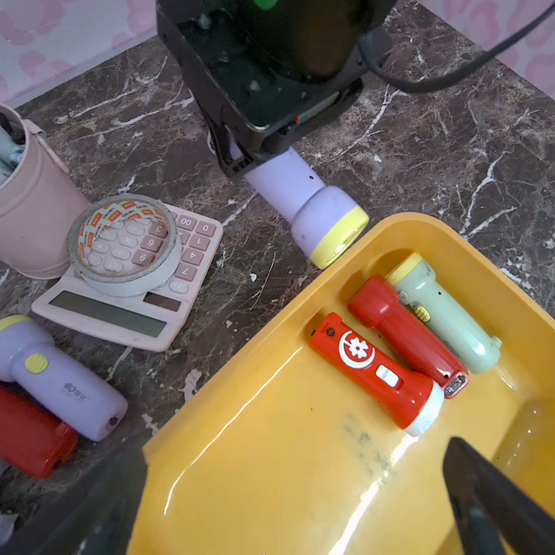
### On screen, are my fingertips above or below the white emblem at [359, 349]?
below

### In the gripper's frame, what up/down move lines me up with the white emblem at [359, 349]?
0.089 meters down

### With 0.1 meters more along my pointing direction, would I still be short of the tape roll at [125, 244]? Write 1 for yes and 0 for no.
1

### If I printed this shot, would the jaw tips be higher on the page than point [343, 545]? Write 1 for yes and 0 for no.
1

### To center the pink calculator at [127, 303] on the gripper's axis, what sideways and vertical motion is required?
0.148 meters to the left, 0.058 meters down

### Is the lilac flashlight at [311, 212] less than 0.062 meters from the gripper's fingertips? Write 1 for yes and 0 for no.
0

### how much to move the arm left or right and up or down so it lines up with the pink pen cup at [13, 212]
0.206 meters to the left, 0.024 meters up

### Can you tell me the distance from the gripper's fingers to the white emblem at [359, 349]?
0.186 meters

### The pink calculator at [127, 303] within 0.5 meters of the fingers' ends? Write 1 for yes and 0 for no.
1

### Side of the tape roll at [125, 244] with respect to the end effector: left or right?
left

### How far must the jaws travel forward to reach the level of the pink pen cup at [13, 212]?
0.161 meters

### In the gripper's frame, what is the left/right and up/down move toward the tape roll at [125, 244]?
0.164 meters to the left, 0.023 meters down

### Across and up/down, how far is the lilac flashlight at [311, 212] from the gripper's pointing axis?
0.010 meters to the right, 0.033 meters up

